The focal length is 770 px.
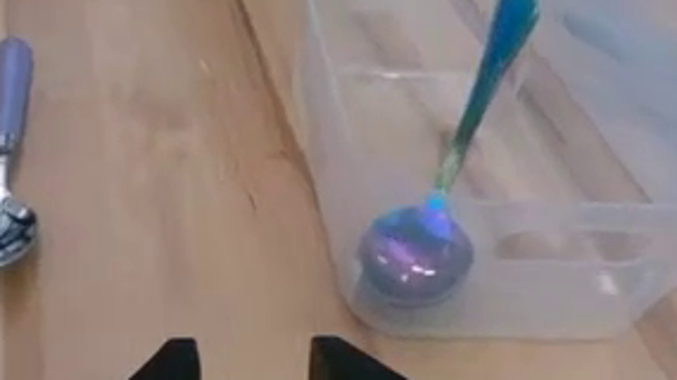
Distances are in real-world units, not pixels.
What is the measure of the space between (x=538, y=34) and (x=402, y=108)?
0.397 ft

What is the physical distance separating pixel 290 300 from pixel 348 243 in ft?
0.107

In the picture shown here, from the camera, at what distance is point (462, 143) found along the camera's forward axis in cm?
39.6

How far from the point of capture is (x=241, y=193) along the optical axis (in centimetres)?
34.4

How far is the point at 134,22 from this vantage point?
16.62 inches

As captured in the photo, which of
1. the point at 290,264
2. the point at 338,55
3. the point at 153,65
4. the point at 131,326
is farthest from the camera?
the point at 338,55

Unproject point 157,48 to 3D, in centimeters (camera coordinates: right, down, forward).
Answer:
(-9.8, -7.7, 41.0)

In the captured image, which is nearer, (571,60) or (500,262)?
(500,262)

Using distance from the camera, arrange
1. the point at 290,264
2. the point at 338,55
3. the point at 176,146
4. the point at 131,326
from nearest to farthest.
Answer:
the point at 131,326 < the point at 290,264 < the point at 176,146 < the point at 338,55

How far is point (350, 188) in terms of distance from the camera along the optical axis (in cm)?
29.7

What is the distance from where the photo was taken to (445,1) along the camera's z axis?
1.668 ft

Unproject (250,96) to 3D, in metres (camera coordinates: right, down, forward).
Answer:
(-0.046, -0.048, 0.396)

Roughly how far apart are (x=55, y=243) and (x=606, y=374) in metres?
0.223

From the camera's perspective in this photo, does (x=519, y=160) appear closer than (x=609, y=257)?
No

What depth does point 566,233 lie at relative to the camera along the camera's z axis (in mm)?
286

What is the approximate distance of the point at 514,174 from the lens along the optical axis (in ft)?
1.304

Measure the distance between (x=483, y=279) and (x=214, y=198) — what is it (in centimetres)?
11.9

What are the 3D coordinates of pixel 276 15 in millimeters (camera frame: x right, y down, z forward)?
(-38, -102, 459)

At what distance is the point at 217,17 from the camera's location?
444mm

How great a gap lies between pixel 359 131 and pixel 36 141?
0.519 ft

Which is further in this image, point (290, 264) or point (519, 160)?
point (519, 160)

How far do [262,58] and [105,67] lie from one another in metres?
0.086

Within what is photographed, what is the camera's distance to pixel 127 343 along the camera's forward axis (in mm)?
272
